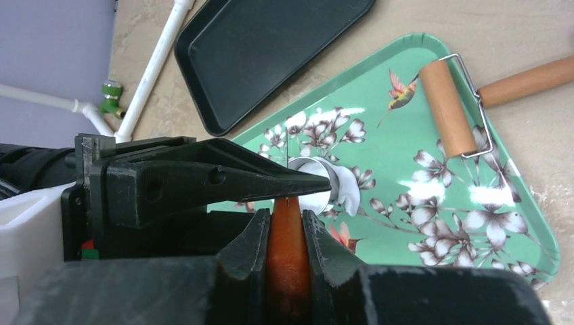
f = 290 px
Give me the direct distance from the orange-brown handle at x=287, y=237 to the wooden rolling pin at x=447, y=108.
About 0.282 m, straight-line.
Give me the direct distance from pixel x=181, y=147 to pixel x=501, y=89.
About 0.312 m, straight-line.
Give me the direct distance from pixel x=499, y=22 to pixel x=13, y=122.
About 0.887 m, straight-line.
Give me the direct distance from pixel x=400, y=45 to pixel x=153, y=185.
About 0.355 m, straight-line.
